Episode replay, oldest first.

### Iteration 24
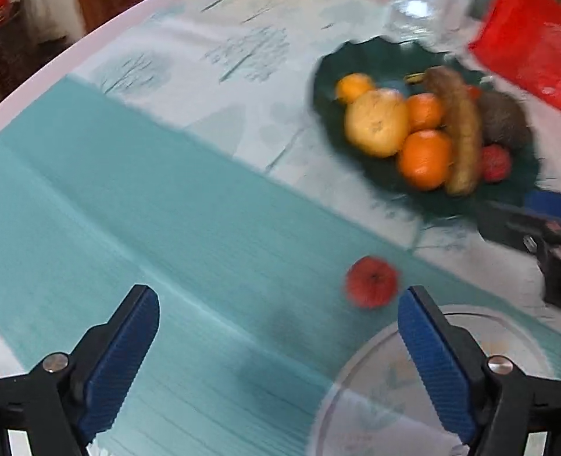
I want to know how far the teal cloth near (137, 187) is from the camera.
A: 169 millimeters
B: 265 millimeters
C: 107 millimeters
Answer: B
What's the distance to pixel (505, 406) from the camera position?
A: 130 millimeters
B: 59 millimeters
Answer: B
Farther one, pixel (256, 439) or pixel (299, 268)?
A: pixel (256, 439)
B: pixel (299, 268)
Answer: B

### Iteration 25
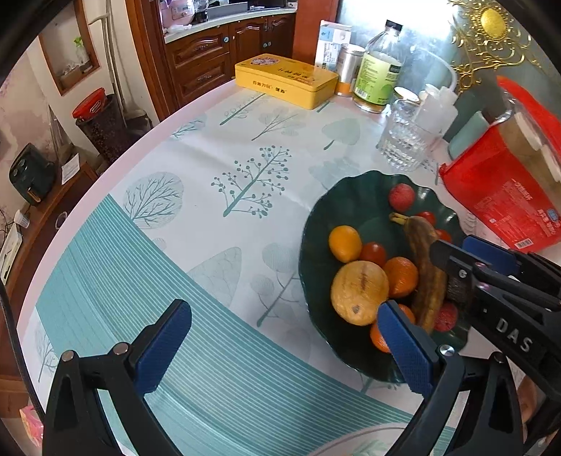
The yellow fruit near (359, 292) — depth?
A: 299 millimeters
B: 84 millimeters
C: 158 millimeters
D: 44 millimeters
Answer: C
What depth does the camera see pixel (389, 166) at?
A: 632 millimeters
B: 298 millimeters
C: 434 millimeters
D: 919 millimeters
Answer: B
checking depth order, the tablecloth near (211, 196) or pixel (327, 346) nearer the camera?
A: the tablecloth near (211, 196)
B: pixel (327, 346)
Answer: B

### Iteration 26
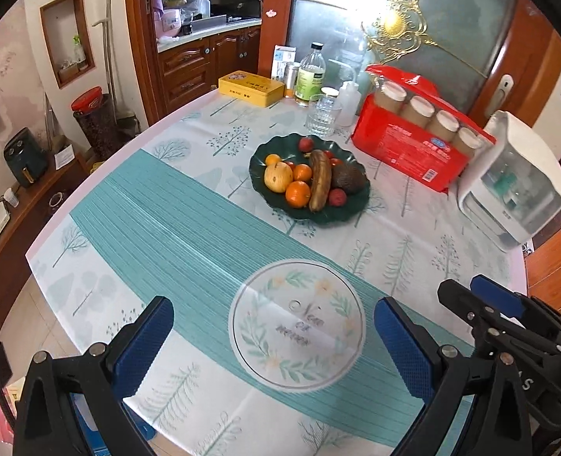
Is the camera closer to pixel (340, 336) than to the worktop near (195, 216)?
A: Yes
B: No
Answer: A
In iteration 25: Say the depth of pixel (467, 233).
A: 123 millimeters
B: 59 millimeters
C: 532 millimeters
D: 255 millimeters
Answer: D
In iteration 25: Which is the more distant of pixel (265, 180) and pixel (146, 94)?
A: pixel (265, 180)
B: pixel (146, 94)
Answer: B
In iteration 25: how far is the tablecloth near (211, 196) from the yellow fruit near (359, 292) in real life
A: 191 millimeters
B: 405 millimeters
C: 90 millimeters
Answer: A
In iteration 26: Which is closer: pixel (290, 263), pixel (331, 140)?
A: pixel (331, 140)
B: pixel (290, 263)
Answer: B
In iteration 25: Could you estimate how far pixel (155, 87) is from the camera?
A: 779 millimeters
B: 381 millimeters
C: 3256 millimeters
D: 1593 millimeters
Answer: A
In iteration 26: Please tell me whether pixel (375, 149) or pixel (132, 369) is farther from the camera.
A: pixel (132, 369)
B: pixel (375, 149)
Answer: B
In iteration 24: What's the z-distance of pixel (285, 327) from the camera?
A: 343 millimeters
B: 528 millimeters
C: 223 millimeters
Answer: C
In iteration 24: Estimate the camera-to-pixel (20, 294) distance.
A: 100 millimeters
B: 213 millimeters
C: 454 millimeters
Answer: B
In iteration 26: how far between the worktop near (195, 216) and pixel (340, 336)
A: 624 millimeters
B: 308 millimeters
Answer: B
